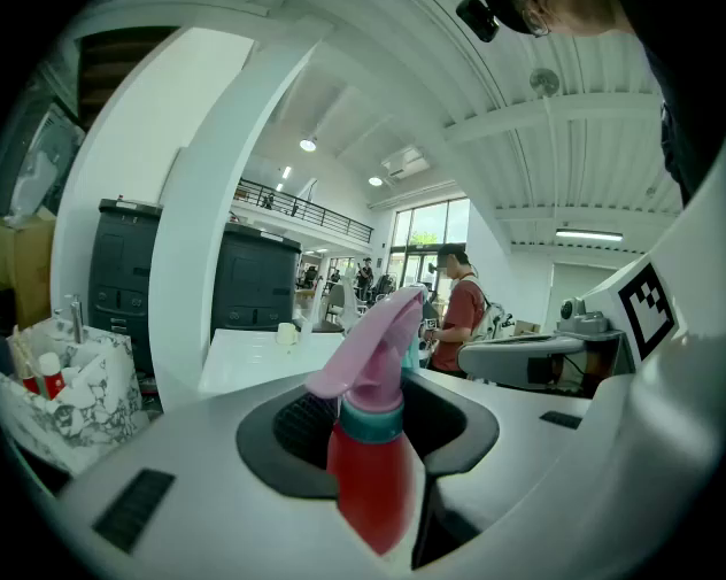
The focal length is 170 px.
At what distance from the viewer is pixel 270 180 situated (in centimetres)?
512.5

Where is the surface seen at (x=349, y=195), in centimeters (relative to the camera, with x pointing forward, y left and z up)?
(651.0, 53.8, 382.6)

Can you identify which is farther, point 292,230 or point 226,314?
point 292,230

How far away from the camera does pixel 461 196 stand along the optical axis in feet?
15.783

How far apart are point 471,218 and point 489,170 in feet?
10.673

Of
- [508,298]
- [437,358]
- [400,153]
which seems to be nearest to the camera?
[437,358]

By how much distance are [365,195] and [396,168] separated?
2.360m

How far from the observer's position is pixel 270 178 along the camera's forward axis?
5071 mm

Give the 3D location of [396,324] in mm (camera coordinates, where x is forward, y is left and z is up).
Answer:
(74, -15, -15)

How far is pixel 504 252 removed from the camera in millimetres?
3625

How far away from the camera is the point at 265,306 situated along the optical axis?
950 millimetres

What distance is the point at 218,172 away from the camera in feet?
1.458

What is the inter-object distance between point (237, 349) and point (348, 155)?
22.651ft

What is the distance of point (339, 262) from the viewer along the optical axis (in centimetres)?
738.3

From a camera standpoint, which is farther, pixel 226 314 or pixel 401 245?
pixel 401 245

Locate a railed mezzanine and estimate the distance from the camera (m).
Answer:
[300,207], 5.807 m

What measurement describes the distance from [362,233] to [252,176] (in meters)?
4.848

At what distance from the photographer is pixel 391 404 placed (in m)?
0.070
